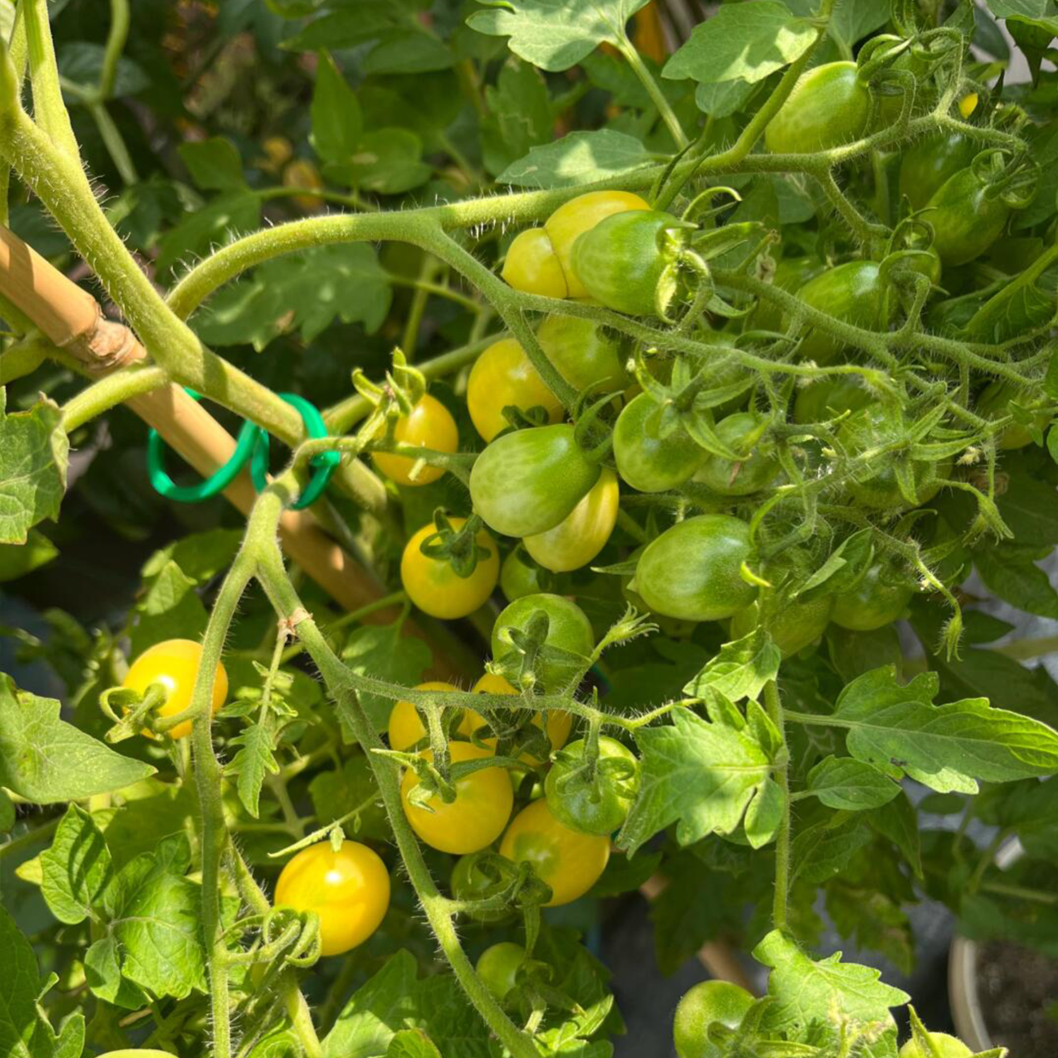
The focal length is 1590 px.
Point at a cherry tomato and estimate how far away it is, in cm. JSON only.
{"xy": [530, 479], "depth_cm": 32.2}
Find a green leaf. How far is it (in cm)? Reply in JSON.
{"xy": [300, 298], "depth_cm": 47.1}
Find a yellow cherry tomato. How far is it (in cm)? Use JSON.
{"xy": [338, 892], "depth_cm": 36.1}
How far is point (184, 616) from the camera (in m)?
0.435
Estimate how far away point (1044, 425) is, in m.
0.331
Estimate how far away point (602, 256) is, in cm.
31.0
